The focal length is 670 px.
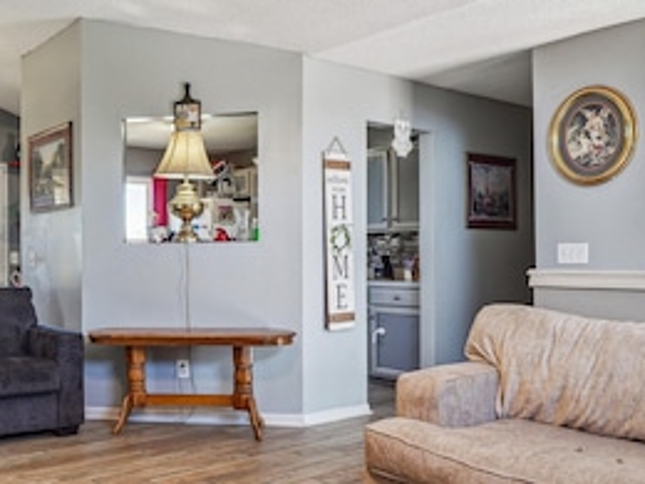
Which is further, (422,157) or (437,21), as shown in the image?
(422,157)

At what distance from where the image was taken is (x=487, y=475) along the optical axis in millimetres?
2136

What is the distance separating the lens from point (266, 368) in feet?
14.2

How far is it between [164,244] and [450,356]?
258 centimetres

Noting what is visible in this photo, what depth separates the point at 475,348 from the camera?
2.94 meters

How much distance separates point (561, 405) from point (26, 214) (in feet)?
11.9

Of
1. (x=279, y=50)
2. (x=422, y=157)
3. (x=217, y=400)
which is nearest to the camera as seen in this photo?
(x=217, y=400)

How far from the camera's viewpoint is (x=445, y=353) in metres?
5.57

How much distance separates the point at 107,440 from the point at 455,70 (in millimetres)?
3514

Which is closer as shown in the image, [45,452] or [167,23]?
[45,452]

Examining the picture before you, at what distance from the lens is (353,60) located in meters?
4.82

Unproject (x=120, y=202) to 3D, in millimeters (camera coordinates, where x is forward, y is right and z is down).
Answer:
(4115, -1297, -255)

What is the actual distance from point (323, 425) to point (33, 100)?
3028 millimetres

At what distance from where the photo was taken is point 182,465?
10.5 feet

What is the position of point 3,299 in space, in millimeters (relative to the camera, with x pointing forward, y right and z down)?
(3910, -2033, 360)

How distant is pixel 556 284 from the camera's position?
343 centimetres

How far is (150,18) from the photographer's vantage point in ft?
13.4

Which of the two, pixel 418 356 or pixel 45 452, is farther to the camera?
pixel 418 356

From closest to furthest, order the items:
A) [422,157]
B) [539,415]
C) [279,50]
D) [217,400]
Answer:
1. [539,415]
2. [217,400]
3. [279,50]
4. [422,157]

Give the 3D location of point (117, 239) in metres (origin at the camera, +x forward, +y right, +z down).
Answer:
(4.08, -1.31, -0.02)

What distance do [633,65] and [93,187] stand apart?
3117 millimetres

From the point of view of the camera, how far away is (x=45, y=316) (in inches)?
171

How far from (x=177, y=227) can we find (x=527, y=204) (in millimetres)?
3343
